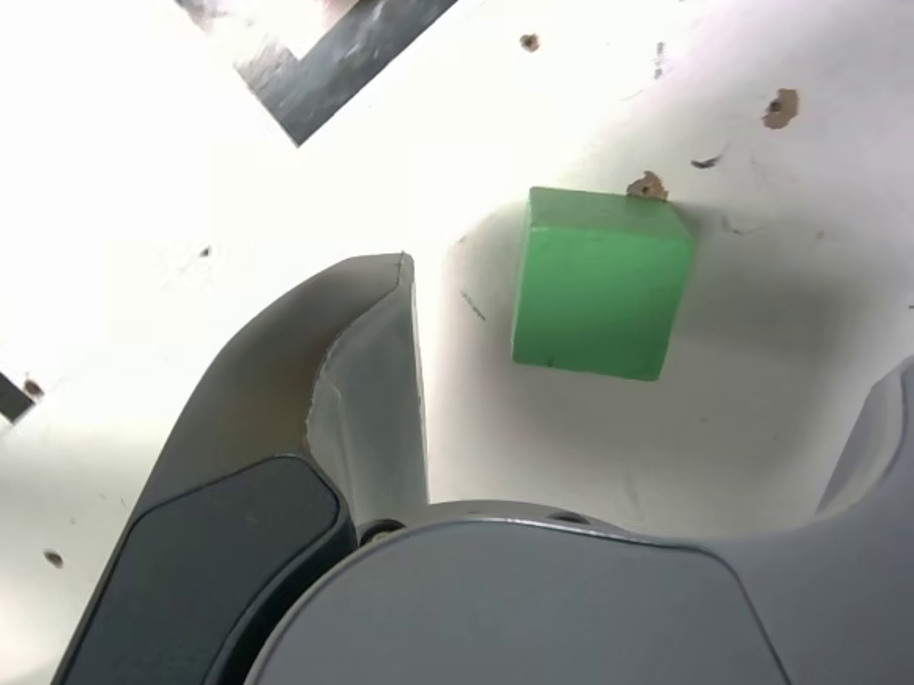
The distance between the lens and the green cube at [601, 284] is 15.5 cm.
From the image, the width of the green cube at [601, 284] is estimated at 4.0 cm.
